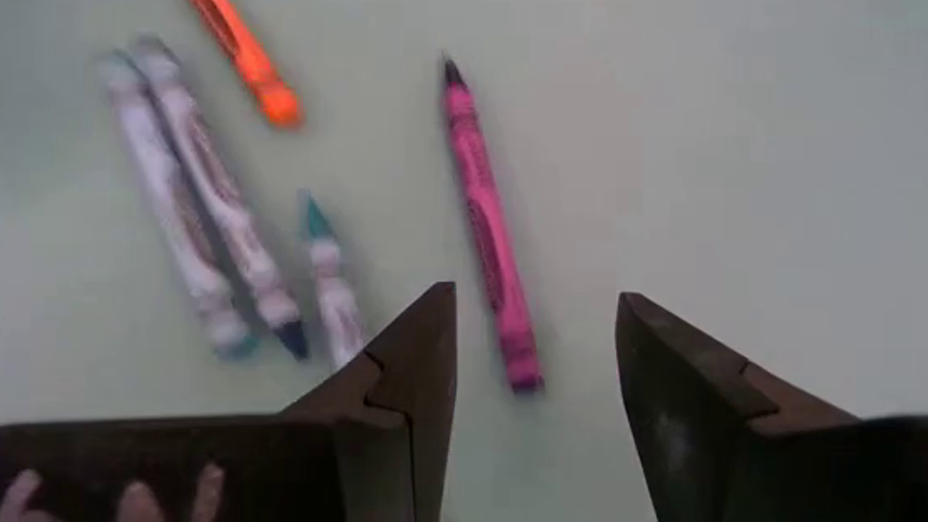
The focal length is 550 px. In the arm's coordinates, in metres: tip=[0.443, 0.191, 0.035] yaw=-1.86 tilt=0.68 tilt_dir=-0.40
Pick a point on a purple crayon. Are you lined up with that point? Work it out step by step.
Purple crayon: at (487, 230)
Where the gripper would land if lowered vertically: (520, 333)
Offset right in the picture ~ -0.009 m
Offset up in the picture ~ 0.026 m
Picture right, in the arm's axes = (cos(yaw), sin(yaw)) = (cos(-1.86), sin(-1.86)) = (-0.285, -0.958)
Picture up, in the arm's axes = (-sin(yaw), cos(yaw)) = (0.958, -0.285)
Move = offset right * picture right + offset up * picture up = -0.009 * (-0.285, -0.958) + 0.026 * (0.958, -0.285) = (0.027, 0.001) m
Target = tip + move = (0.443, 0.191) + (0.027, 0.001) = (0.470, 0.192) m
Distance to move = sqrt(0.027**2 + 0.001**2) = 0.027 m
Lined up (within 0.02 m)? 0.027 >= 0.02, so no
